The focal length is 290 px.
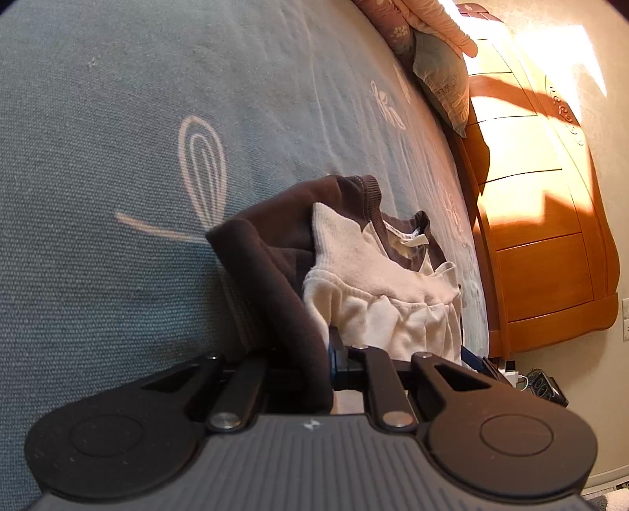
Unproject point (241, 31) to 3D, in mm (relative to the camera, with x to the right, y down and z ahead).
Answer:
(-51, -171, 159)

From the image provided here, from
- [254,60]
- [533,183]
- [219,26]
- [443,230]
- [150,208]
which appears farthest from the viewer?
[533,183]

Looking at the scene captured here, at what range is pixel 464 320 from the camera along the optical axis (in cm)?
53.7

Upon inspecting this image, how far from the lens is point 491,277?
2.932ft

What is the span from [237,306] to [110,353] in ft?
0.189

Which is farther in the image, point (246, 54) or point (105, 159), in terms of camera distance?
point (246, 54)

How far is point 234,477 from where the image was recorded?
0.143 feet

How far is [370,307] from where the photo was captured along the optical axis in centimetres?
16.8

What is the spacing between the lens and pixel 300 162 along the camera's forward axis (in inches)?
7.27

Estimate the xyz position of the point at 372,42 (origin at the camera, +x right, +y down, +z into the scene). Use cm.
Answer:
(13.5, -49.2, 49.9)

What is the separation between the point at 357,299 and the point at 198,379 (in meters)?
0.101

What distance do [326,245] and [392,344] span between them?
8.3 cm

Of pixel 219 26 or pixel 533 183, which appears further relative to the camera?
pixel 533 183

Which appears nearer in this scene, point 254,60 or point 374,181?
point 254,60

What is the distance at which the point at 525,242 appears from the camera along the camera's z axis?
0.835m

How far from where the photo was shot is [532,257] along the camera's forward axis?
2.675 ft

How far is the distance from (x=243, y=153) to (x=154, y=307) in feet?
0.298

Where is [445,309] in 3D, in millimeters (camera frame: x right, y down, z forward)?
(136, 45, 273)

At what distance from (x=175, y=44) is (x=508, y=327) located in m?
1.106

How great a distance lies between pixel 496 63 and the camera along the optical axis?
910mm

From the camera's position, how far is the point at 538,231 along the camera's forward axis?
0.810 metres

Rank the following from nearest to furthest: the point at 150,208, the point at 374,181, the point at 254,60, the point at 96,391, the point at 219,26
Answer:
the point at 96,391 < the point at 150,208 < the point at 219,26 < the point at 254,60 < the point at 374,181

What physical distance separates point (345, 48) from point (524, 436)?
1.504ft
